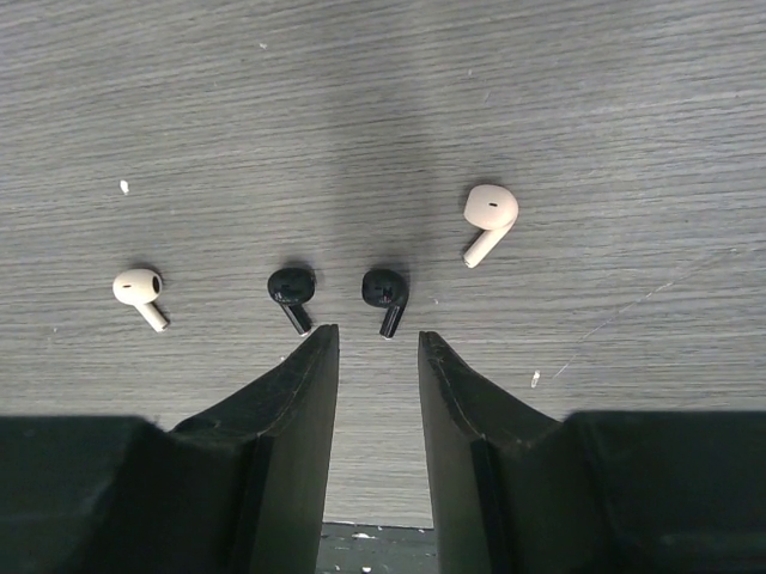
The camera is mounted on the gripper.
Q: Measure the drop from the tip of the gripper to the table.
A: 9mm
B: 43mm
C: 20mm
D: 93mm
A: B
